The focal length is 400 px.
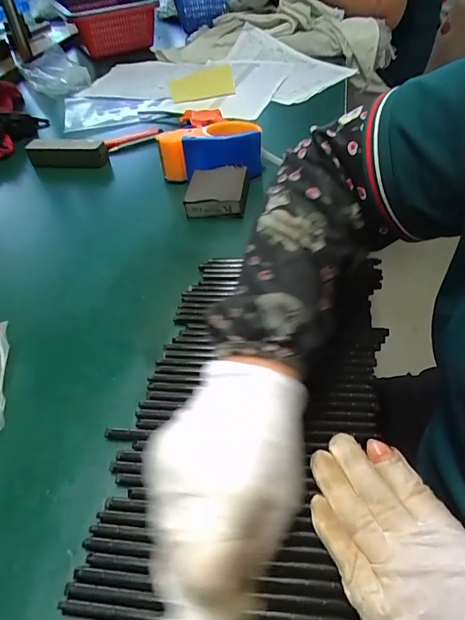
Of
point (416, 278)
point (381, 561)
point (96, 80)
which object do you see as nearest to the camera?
point (381, 561)

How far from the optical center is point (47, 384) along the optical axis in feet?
1.077

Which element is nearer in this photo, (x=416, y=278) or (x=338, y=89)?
(x=416, y=278)

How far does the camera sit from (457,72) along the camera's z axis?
0.223m

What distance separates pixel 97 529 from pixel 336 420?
173 millimetres

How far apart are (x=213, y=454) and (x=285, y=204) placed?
16.6 centimetres

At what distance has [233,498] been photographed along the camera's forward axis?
0.613 ft

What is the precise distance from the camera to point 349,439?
10.30 inches

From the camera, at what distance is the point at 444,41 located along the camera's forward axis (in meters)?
1.898

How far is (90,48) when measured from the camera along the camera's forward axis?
3.422 ft

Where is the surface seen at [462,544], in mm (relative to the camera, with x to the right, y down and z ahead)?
(118, 120, 203)

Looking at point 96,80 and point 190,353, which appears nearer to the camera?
point 190,353

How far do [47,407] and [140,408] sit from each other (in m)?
0.077

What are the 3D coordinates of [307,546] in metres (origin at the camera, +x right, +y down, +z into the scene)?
(0.043, 0.138, 0.231)

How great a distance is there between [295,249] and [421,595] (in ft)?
0.634

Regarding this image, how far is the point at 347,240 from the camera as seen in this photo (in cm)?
26.2

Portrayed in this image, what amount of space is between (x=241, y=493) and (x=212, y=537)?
23mm

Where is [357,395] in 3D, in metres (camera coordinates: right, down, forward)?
(0.093, 0.063, 0.294)

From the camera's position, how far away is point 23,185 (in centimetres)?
66.4

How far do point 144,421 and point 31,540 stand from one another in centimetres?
10.0

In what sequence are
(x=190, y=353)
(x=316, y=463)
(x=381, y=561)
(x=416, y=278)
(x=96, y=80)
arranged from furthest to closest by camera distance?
(x=96, y=80) > (x=416, y=278) > (x=190, y=353) > (x=316, y=463) > (x=381, y=561)

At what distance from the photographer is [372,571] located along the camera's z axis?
0.206 metres

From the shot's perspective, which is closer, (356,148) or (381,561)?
(381,561)
